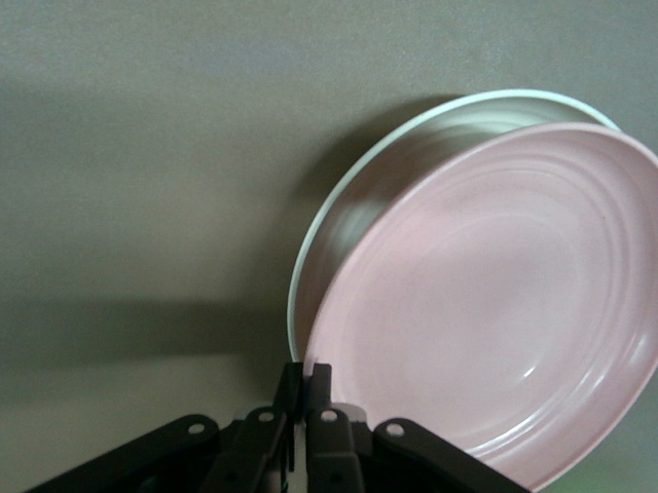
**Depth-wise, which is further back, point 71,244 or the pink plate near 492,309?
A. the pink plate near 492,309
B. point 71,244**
A

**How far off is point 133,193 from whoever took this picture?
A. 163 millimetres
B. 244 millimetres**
A

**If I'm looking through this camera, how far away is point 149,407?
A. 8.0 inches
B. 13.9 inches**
A

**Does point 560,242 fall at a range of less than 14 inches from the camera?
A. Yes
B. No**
A

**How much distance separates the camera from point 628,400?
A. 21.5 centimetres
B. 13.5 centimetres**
A

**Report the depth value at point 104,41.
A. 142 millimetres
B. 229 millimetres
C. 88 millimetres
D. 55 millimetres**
A

